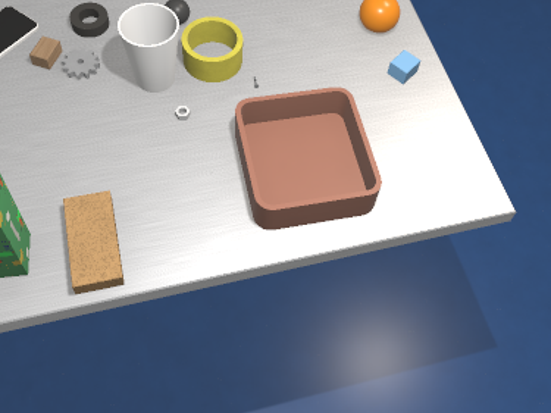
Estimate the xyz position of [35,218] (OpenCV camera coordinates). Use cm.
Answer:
(-32.0, 1.5, 94.5)

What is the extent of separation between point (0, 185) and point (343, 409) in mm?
1092

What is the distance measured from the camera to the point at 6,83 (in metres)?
1.055

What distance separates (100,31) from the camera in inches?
43.63

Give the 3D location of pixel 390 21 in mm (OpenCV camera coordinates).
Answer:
(185, -299, 1112)

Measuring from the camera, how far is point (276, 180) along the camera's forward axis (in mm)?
994

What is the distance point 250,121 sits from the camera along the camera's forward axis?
1.035 m

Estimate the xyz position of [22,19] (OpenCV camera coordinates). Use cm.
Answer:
(-40.2, -29.7, 111.0)

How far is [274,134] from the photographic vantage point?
1033 millimetres

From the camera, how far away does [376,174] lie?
946mm

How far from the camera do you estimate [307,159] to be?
39.95 inches

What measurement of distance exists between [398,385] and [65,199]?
41.11 inches

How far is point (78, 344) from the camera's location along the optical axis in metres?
1.696

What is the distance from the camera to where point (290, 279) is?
181.0 cm
